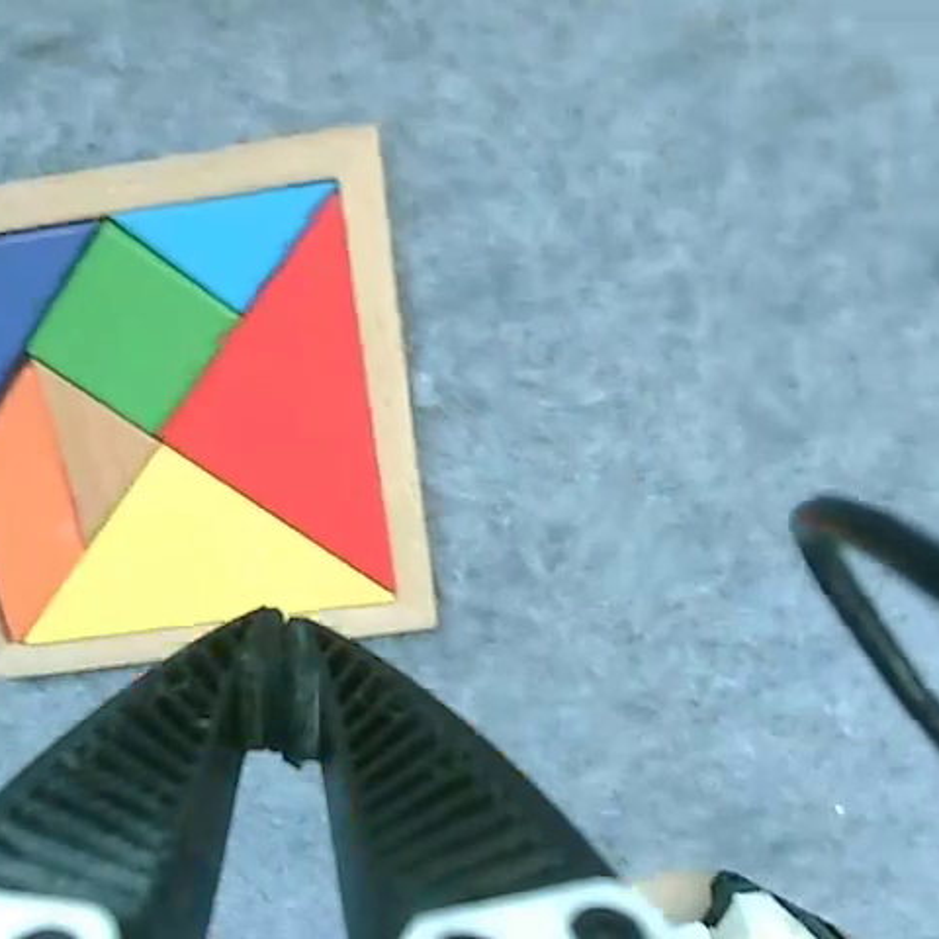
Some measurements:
[request] Does a 2cm opening suffice to grasp the green square across its width? Answer in JSON.
[reply] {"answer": false}
[request] Please tell me the depth of the square wooden tray as seen from the camera. (in cm) Answer in JSON.
[reply] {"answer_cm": 20}
[request] Checking: how far is the yellow triangle at (184,558) from the red triangle at (290,402) (cm)? Answer in JSON.
[reply] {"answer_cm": 5}
